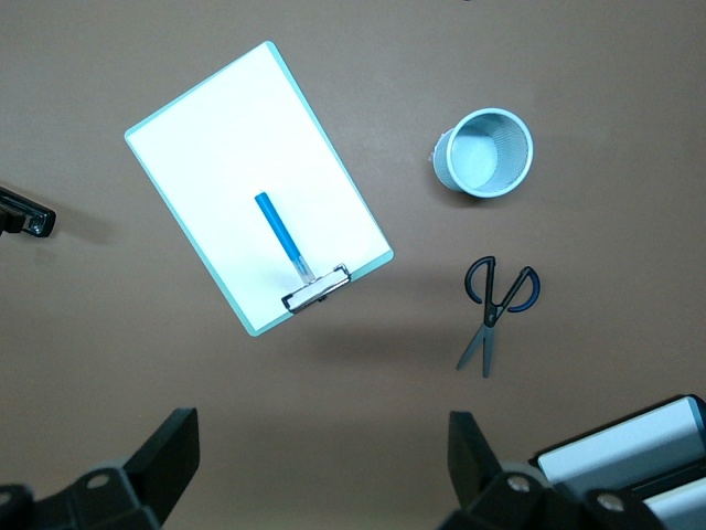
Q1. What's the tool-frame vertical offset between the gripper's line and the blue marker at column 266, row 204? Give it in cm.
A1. 9cm up

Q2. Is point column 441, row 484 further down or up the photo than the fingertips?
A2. down

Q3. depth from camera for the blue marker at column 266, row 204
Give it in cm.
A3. 53cm

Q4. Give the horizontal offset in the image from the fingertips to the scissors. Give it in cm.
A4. 19cm right

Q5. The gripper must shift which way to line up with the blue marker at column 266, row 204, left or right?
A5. left

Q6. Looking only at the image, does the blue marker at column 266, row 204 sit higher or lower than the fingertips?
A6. higher

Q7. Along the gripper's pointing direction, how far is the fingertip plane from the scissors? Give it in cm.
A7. 39cm

